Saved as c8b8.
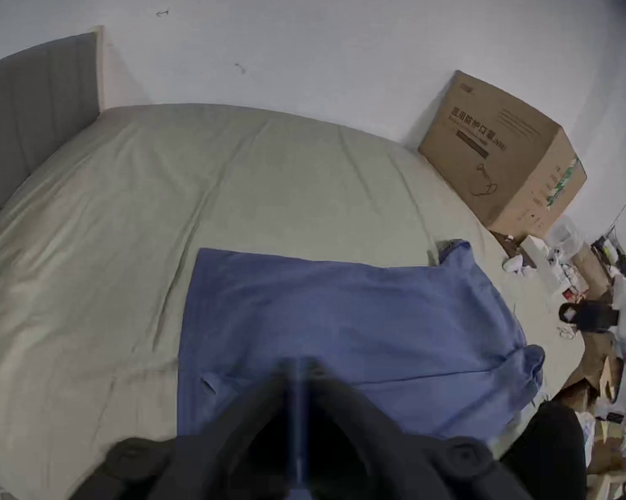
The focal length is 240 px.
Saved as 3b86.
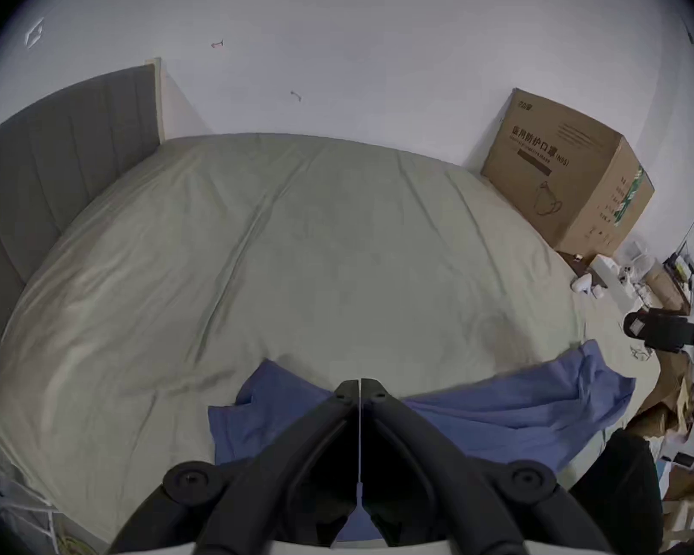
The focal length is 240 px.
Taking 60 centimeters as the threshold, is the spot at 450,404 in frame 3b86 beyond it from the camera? No.
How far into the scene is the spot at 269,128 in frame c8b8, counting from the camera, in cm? Somewhere near 71.1 centimeters.
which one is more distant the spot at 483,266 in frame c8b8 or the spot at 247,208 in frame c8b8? The spot at 483,266 in frame c8b8.
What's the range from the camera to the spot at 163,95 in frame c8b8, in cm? About 71.2 centimeters.
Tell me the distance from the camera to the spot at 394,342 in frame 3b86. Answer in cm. I'd say 30.1 centimeters.
